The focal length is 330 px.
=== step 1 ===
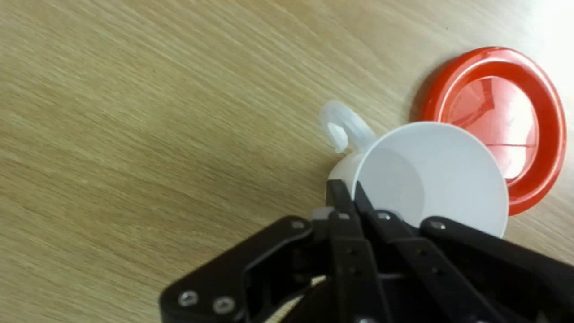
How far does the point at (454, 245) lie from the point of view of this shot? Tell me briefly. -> 11.2 centimeters, roughly.
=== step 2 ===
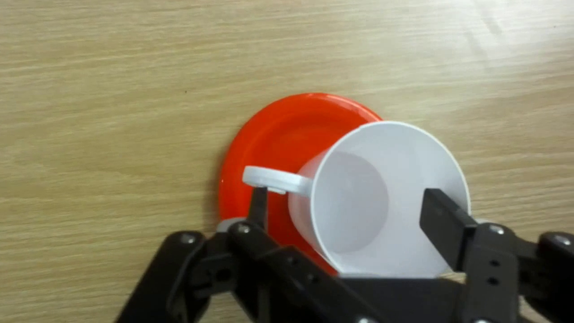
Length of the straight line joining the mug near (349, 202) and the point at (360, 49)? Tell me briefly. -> My estimate is 11.2 centimeters.
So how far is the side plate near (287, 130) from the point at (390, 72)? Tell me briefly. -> It's about 9.0 centimeters.
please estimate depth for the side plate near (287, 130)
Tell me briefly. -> 22.3 centimeters.
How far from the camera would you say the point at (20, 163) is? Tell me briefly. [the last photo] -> The depth is 20.7 centimeters.
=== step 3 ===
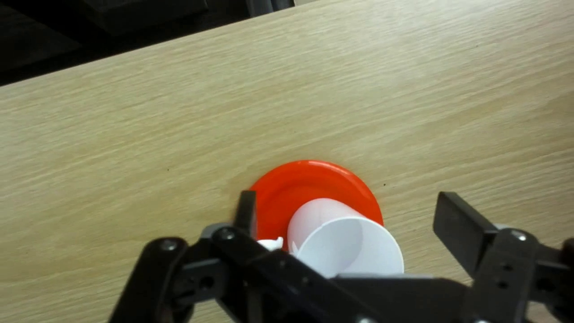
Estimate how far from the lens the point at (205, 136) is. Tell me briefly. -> Around 28.3 centimeters.
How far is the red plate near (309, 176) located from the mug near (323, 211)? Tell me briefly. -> Approximately 4.6 centimeters.
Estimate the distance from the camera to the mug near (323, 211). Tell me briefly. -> Somewhere near 24.7 centimeters.
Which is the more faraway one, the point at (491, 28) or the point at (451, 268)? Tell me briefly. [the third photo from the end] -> Probably the point at (491, 28).
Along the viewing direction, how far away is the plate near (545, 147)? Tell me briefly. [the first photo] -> It's 26.6 centimeters away.
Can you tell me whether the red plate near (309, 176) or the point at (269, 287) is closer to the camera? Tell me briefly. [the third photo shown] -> The point at (269, 287) sits closer.
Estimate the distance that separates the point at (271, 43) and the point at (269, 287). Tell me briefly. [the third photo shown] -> About 23.5 centimeters.
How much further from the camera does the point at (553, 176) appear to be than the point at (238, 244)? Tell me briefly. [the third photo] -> Just about 20.6 centimeters.
